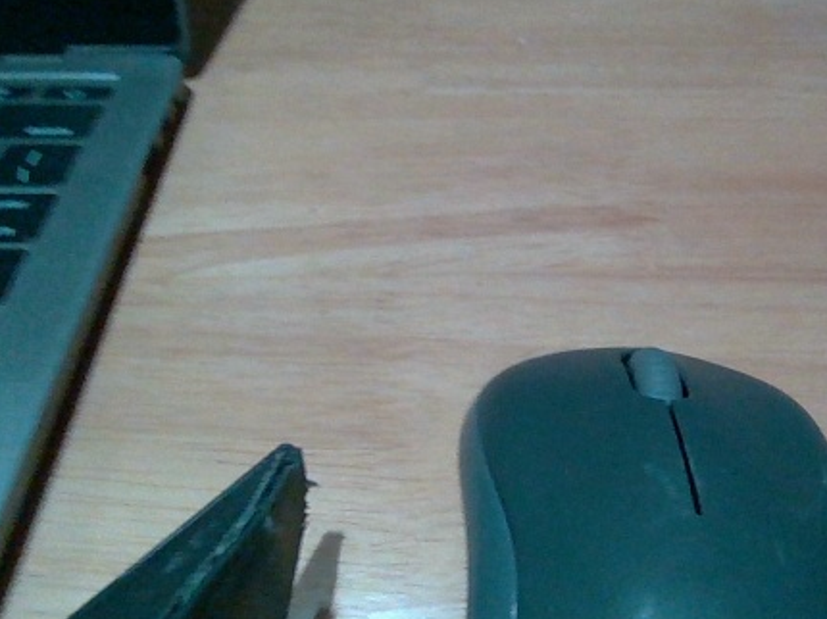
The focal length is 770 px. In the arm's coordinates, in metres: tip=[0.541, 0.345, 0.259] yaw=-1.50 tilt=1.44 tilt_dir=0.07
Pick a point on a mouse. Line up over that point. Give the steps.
Mouse: at (676, 587)
Going straight down, the gripper lands at: (580, 488)
Offset right in the image ≈ 0.011 m
Offset up in the image ≈ -0.015 m
Image right, in the arm's axes = (cos(yaw), sin(yaw)) = (cos(-1.50), sin(-1.50)) = (0.071, -0.997)
Image up, in the arm's axes = (-sin(yaw), cos(yaw)) = (0.997, 0.071)
Move = offset right * image right + offset up * image up = 0.011 * (0.071, -0.997) + (-0.015) * (0.997, 0.071) = (-0.014, -0.012) m
Target = tip + move = (0.541, 0.345) + (-0.014, -0.012) = (0.527, 0.333) m
Length of the move = sqrt((-0.014)^2 + (-0.012)^2) = 0.018 m
Lined up already (within 0.02 m)? 0.018 < 0.02, so yes
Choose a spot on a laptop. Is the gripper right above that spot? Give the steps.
Laptop: at (2, 220)
Going straight down, the gripper lands at: (580, 488)
Offset right in the image ≈ -0.121 m
Offset up in the image ≈ 0.074 m
Image right, in the arm's axes = (cos(yaw), sin(yaw)) = (cos(-1.50), sin(-1.50)) = (0.071, -0.997)
Image up, in the arm's axes = (-sin(yaw), cos(yaw)) = (0.997, 0.071)
Move = offset right * image right + offset up * image up = -0.121 * (0.071, -0.997) + 0.074 * (0.997, 0.071) = (0.065, 0.126) m
Target = tip + move = (0.541, 0.345) + (0.065, 0.126) = (0.606, 0.471) m
Length of the move = sqrt(0.065^2 + 0.126^2) = 0.142 m
Lined up (within 0.02 m)? 0.142 >= 0.02, so no
